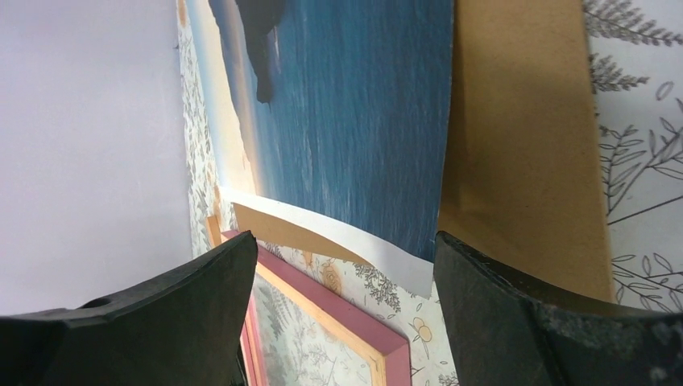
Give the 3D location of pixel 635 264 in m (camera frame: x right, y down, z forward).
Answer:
(0.093, 0.022, 0.110)

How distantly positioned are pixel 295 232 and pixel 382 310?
0.115m

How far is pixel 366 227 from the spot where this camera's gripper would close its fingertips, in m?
0.072

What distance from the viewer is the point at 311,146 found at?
0.255 meters

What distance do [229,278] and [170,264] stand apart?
79.5 centimetres

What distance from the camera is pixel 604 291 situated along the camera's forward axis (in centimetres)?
11.8

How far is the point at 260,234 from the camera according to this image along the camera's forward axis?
0.388m

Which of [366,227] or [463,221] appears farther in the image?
[366,227]

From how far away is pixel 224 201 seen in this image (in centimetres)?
49.9

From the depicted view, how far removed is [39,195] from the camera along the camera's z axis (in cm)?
55.4

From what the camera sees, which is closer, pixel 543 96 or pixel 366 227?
pixel 543 96

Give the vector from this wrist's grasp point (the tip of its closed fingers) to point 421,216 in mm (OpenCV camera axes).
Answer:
(40, -8, 28)

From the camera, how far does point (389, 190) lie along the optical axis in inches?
7.61

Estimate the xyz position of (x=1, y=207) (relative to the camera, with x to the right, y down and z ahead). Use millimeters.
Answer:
(-532, 17, 534)

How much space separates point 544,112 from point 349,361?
24.1cm

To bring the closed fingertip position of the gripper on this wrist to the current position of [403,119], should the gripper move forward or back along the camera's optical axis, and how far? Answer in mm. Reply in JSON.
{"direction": "forward", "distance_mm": 24}

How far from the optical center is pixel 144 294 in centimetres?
8.1

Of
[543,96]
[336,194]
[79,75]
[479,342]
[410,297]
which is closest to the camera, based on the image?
[479,342]

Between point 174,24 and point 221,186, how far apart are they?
0.845 feet

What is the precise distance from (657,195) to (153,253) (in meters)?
0.843

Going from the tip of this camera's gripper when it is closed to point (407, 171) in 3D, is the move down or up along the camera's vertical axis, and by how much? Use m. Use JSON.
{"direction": "up", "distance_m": 0.031}

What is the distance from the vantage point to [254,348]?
0.509 meters

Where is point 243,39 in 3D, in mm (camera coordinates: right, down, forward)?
(-93, -145, 317)

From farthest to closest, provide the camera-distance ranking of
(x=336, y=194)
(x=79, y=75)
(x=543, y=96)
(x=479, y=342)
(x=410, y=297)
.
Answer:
1. (x=79, y=75)
2. (x=336, y=194)
3. (x=410, y=297)
4. (x=543, y=96)
5. (x=479, y=342)

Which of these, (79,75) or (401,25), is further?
(79,75)

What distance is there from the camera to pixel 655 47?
0.315 ft
